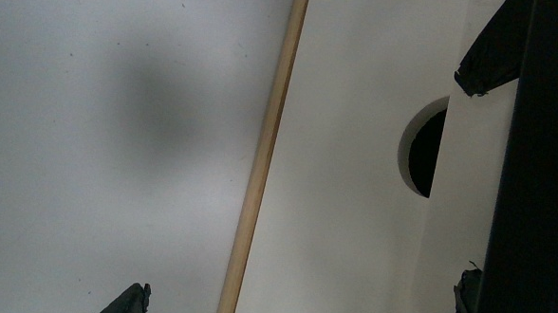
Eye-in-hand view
What is the lateral distance, with direction, from the gripper tips to the handle at pixel <520, 207>? -> Estimate: 3.4 cm right.
